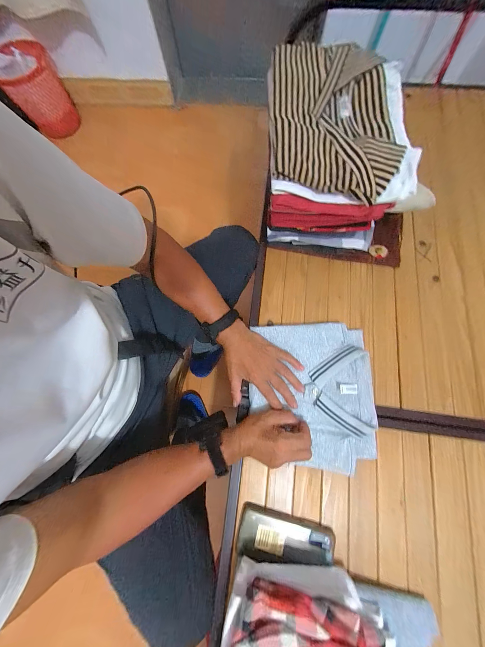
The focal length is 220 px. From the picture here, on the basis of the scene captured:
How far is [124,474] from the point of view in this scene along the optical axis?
0.311 meters

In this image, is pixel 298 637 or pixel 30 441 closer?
pixel 30 441

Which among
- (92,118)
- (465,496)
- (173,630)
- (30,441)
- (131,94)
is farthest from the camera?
(92,118)

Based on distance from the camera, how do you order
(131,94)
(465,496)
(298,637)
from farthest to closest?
(131,94)
(465,496)
(298,637)

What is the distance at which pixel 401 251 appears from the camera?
51.3 centimetres

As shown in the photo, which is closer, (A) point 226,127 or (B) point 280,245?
(B) point 280,245

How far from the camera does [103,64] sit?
1.029 m

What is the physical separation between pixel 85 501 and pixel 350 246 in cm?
60.3

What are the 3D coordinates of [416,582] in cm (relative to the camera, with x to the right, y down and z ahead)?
(29.2, 43.5, 36.7)

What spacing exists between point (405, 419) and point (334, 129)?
545 mm

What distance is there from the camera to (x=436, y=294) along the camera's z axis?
493 mm

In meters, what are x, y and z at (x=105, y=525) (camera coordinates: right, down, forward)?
(-0.162, 0.239, 0.258)

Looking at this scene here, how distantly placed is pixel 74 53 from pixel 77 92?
0.448m

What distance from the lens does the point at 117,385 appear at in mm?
350

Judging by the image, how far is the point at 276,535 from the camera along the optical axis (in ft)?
1.258

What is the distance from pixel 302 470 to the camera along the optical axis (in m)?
0.439

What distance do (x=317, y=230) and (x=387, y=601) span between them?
2.133 feet

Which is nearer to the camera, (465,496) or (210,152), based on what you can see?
(465,496)

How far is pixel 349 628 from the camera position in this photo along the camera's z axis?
29.4 cm

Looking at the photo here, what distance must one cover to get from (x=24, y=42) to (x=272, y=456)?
1.815 metres

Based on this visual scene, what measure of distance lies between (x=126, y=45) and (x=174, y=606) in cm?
182.9

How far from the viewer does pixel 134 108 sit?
4.187 ft

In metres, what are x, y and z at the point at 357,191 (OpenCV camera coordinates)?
(0.182, -0.208, 0.344)
